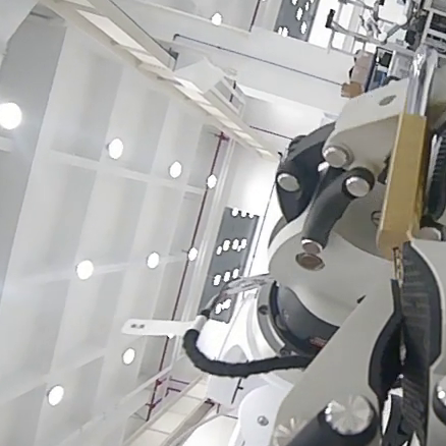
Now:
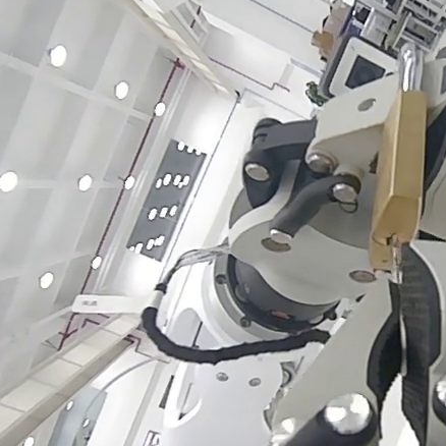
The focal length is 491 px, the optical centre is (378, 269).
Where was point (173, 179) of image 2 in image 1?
[232, 244]
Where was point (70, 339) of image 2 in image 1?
[156, 409]
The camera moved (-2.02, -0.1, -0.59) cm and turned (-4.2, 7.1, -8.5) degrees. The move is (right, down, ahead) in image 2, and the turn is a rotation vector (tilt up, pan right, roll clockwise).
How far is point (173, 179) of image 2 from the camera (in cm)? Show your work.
Same point in image 1: (232, 244)
Lens distortion: small
Without the rotation = (232, 244) rotated by (4.2, -7.1, 8.5) degrees = (170, 179)
Shift in x = 170 − 173 = -3 px, too small to triangulate
Depth ≈ 645.1 cm
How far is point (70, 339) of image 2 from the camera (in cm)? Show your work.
Same point in image 1: (156, 409)
Lens distortion: too large to triangulate
Depth ≈ 631.8 cm
